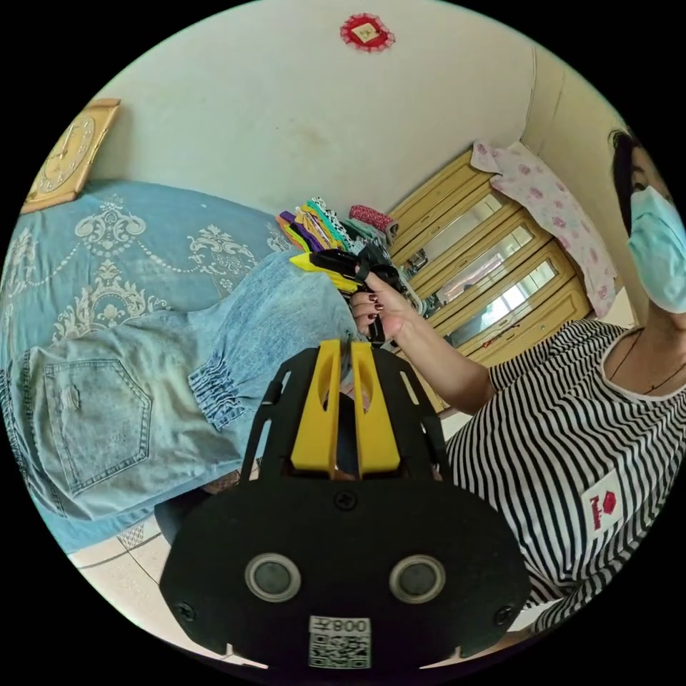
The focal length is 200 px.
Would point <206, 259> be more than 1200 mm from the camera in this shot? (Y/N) N
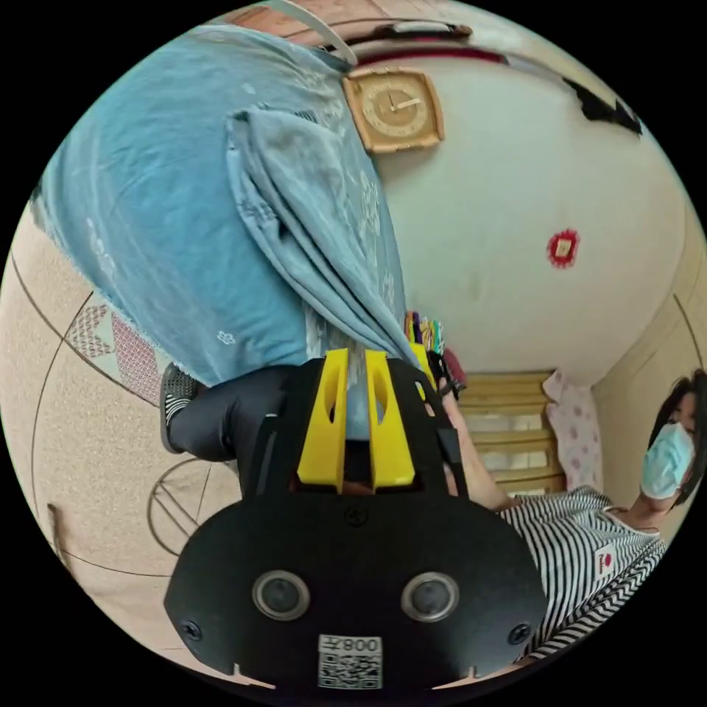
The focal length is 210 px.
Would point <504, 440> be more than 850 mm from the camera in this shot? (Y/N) Y
